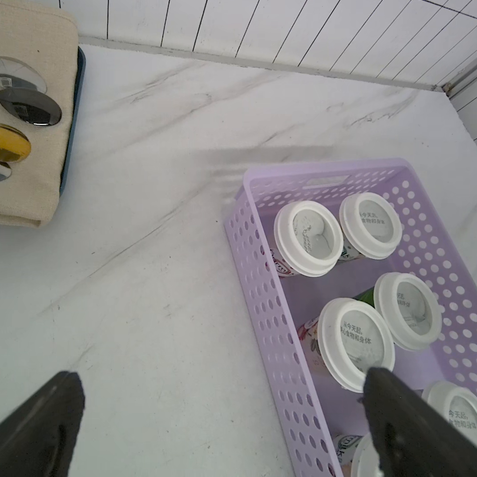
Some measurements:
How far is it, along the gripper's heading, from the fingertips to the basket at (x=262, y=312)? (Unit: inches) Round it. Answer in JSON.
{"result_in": 6}
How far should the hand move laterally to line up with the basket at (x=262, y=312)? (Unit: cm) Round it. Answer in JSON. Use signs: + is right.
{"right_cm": 5}
